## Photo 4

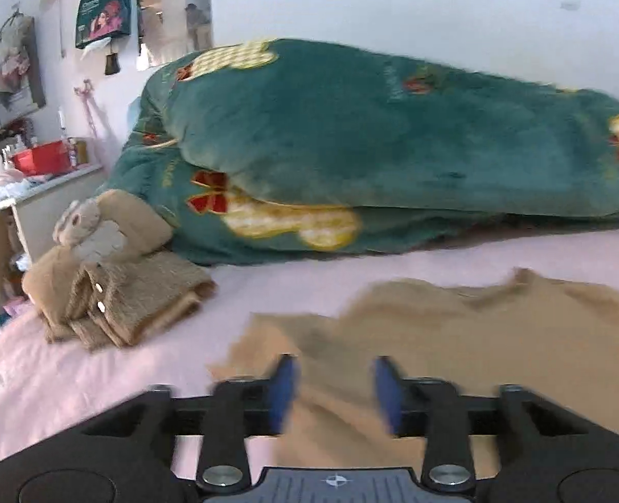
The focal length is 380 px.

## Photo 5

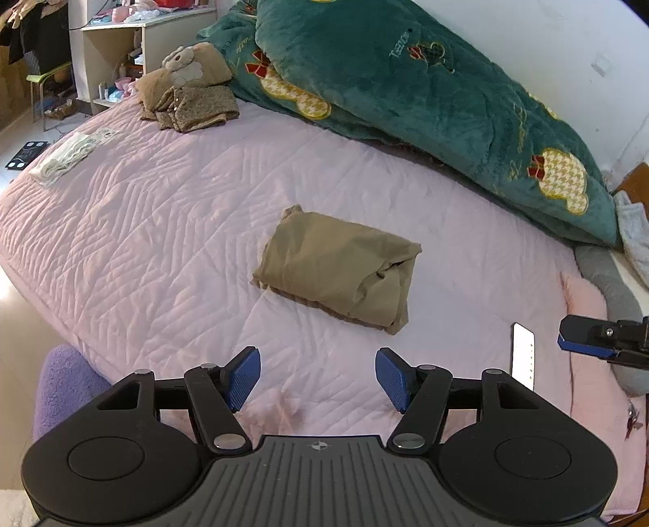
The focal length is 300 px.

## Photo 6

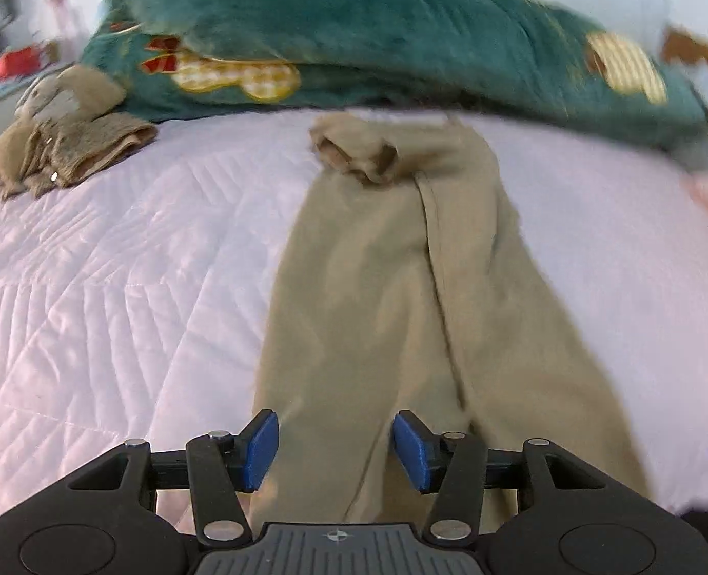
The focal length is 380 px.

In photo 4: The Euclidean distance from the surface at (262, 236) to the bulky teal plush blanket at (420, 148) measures 0.287 m.
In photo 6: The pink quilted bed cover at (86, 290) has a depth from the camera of 0.250 m.
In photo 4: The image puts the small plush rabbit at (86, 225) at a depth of 0.561 m.
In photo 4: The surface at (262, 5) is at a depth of 1.098 m.
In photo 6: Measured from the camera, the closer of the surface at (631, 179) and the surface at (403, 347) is the surface at (403, 347).
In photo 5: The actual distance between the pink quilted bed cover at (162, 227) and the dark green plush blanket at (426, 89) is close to 0.700 m.
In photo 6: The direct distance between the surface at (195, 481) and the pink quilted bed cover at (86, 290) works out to 0.256 m.
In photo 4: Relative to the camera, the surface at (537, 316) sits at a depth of 0.397 m.
